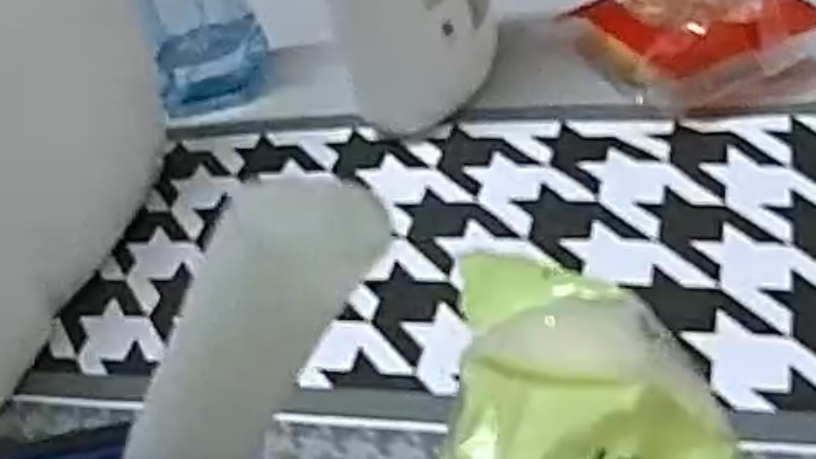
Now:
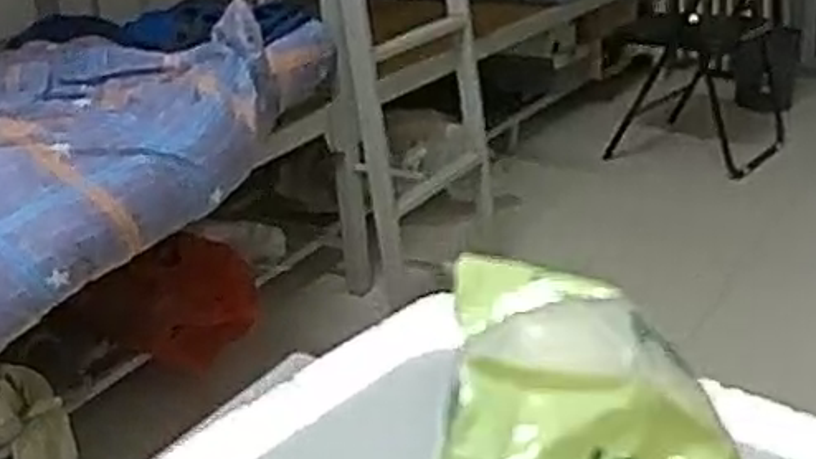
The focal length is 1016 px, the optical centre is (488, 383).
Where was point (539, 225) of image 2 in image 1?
out of view
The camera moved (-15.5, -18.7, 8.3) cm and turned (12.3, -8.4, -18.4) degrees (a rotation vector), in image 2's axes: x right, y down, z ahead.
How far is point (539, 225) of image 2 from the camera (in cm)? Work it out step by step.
Same point in image 1: out of view, so can't triangulate
Depth by eye ≈ 249.2 cm
